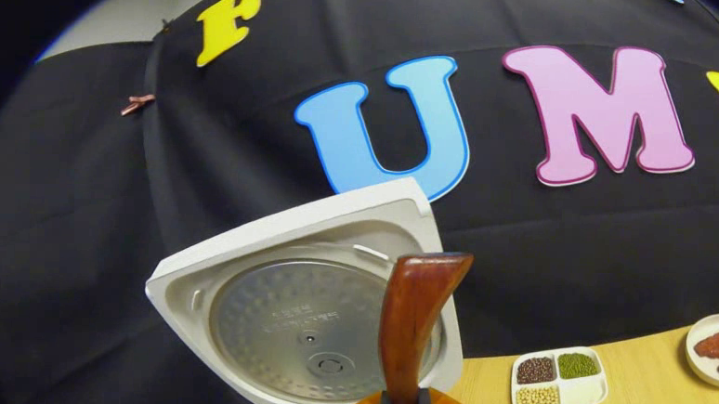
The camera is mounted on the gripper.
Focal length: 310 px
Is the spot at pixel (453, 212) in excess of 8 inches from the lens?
Yes.
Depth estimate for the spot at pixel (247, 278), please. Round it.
Approximately 7 inches.
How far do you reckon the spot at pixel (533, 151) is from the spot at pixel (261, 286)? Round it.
Approximately 19 inches.
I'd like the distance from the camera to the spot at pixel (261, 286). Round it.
Approximately 8 inches.
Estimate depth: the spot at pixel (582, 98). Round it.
Approximately 15 inches.
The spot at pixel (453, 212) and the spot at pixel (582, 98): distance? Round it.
Approximately 14 inches.
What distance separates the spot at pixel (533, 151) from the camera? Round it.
Approximately 18 inches.
